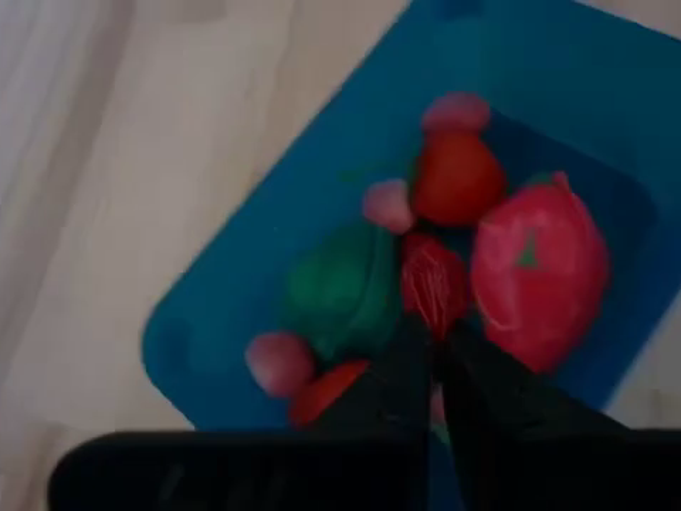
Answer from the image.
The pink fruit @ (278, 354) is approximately 2.3 cm in width.
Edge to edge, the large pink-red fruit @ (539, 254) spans 4.8 cm.
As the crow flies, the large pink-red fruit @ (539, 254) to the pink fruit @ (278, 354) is 10.1 cm.
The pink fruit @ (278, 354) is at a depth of 17.4 cm.
